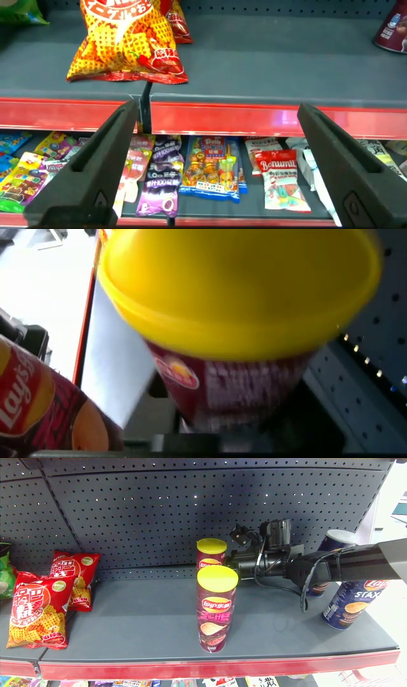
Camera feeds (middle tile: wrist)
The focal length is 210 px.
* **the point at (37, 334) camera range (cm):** 50
